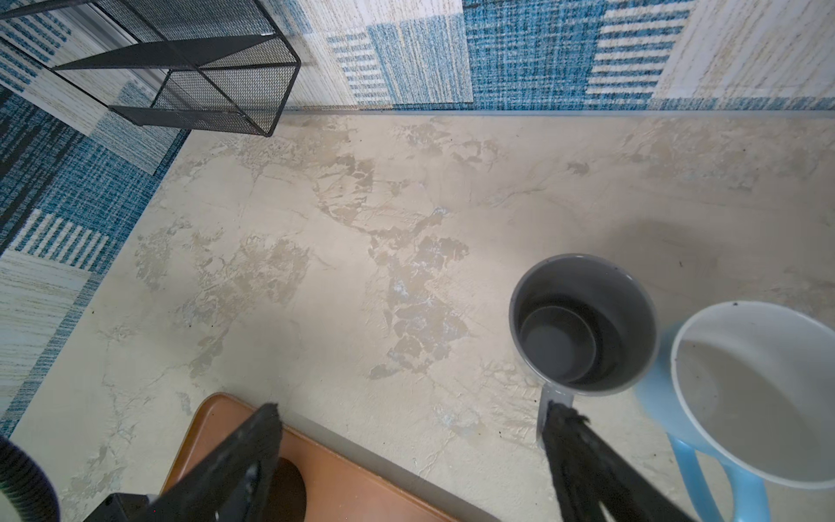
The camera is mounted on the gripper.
Question: In a selfie-style mirrored version of this photo, is the handle seen at (746, 484) on the left side?
Answer: Yes.

Question: Which direction, right or left, would a camera pan that heads away from the handle seen at (746, 484)?
Answer: Left.

Question: A curtain is raised over the photo from its bottom edge. Which of the light blue mug seen at (758, 341) or the handle seen at (746, 484) gets covered first?
Answer: The handle.

